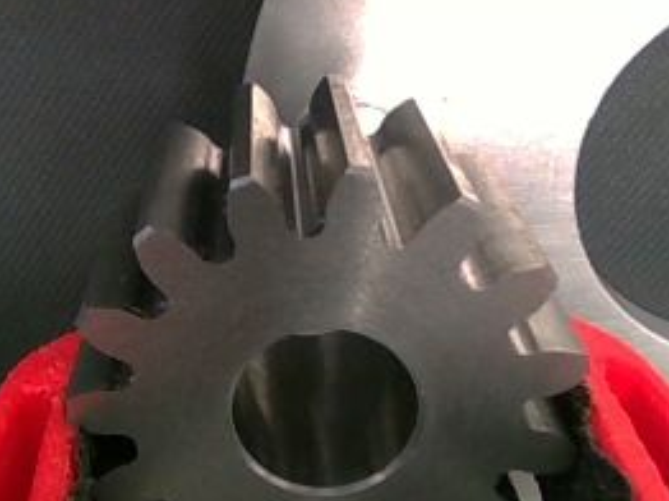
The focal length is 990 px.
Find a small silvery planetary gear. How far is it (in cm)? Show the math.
Location: (361, 264)
Opposite edges: (121, 433), (533, 243)
Size in pixels = √((533 − 121)² + (433 − 243)²) = 454 px
Physical size ≈ 3.6 cm
Depth = focal length × physical size / size in pixels = 990 × 3.6 / 454 = 7.9 cm
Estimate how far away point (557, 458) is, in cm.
8.0
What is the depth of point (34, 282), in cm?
14.2
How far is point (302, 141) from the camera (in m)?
0.095
